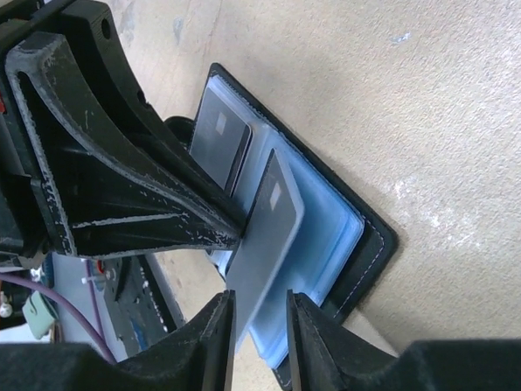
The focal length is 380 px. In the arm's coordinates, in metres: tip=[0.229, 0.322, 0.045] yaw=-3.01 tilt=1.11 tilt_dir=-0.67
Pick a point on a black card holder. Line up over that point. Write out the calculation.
Black card holder: pixel (376, 247)
Where the gripper would land: (312, 272)
Gap right in the image: about 0.029 m
Gap up in the image: about 0.015 m
Image right, in the arm's axes = (cos(yaw), sin(yaw)) = (cos(-3.01), sin(-3.01)) = (-0.991, -0.131)
Image up, in the arm's axes = (-sin(yaw), cos(yaw)) = (0.131, -0.991)
Move = gap right * image right + gap up * image up = 0.029 * (-0.991, -0.131) + 0.015 * (0.131, -0.991) = (-0.027, -0.019) m
New position = tip + move = (0.229, 0.322) + (-0.027, -0.019) = (0.202, 0.303) m
Length of the move = sqrt((-0.027)^2 + (-0.019)^2) = 0.033 m
Lined up before moving (within 0.02 m)? 0.033 >= 0.02, so no
